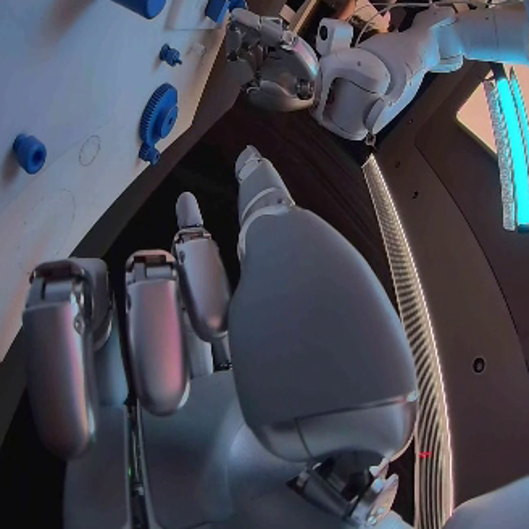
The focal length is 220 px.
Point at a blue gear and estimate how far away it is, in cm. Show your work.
Location: (158, 118)
Edges: (140, 158), (173, 86)
Span in pixels = sqrt((173 - 140)^2 + (158 - 86)^2) = 79 px
Actual span ≈ 7.6 cm
Distance = focal length * actual span / span in pixels = 220 * 7.6 / 79 = 21.2 cm
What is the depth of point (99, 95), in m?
0.12
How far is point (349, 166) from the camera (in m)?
2.16
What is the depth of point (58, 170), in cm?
11.5
